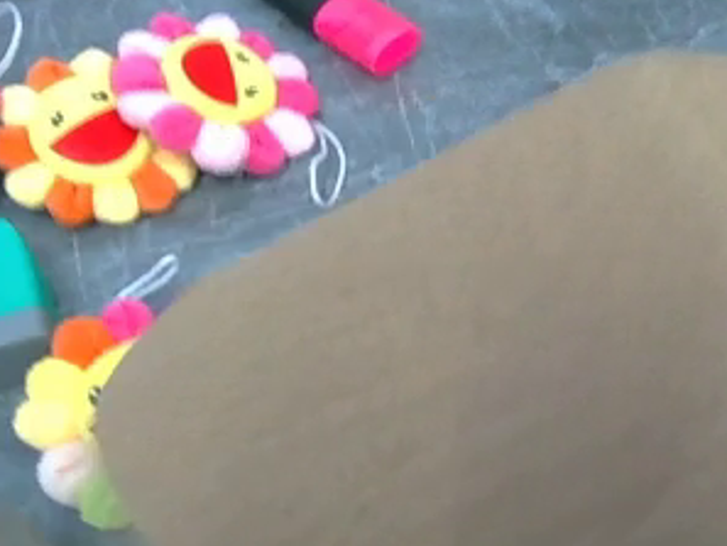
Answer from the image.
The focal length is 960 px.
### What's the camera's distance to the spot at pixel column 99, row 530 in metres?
0.282

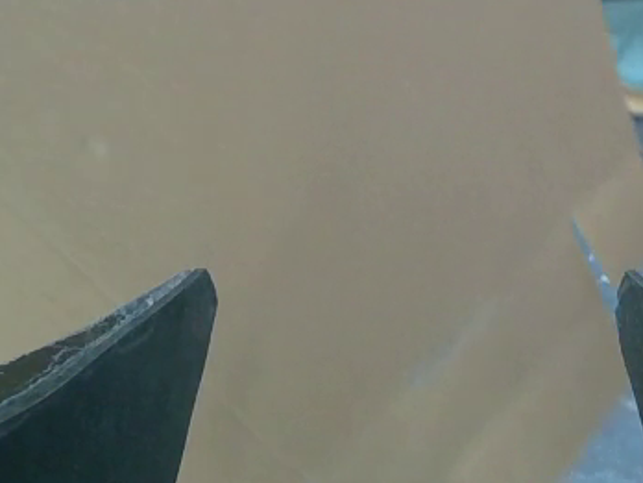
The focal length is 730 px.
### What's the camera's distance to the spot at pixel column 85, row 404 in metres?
0.101

